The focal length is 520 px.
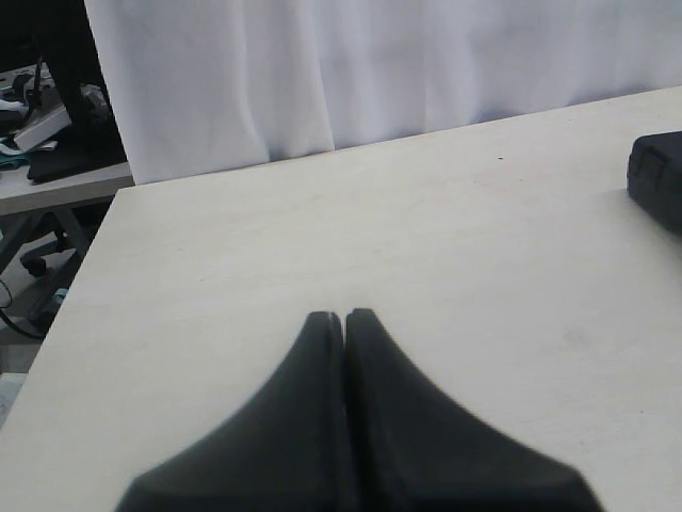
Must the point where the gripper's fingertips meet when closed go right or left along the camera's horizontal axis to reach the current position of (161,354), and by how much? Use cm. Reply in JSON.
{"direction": "left", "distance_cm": 13.9}

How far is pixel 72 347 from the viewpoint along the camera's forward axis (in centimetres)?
42.9

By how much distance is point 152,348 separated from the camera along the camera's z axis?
1.362 feet

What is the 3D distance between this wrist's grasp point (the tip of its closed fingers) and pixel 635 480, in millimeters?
242

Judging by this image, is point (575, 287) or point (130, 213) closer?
point (575, 287)

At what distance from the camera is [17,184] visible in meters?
0.72

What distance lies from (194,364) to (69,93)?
0.50 meters

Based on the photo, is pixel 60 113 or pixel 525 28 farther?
pixel 60 113

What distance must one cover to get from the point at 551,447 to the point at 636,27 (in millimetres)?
580

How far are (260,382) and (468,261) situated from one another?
20.2 cm

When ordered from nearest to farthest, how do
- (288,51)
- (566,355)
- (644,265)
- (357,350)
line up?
(357,350) → (566,355) → (644,265) → (288,51)

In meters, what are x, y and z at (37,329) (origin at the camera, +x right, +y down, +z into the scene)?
(-0.757, 0.244, 1.333)

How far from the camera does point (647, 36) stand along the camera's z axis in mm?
671

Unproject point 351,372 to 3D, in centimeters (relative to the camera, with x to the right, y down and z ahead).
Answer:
(0.2, 2.6, 9.8)

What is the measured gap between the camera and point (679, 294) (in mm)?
386

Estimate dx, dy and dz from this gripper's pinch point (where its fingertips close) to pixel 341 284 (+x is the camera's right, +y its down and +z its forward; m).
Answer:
(0.000, 0.013, 0.330)

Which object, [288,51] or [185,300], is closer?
[185,300]

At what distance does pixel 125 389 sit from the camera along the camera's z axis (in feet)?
1.25

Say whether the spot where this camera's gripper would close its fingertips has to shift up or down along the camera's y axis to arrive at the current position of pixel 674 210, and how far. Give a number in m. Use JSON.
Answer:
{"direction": "up", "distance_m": 0.049}

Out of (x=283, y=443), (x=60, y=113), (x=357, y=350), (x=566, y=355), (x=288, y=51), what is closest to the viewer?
(x=283, y=443)

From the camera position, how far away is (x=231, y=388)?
369 millimetres

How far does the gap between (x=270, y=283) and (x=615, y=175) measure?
0.36m

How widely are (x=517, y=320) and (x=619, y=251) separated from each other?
0.402 ft

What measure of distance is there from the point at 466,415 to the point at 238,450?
0.03 metres

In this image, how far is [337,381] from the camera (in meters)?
0.09

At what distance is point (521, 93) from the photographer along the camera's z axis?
68.7cm

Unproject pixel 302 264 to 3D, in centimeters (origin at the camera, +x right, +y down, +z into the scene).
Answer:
(-3.4, 3.0, 48.3)
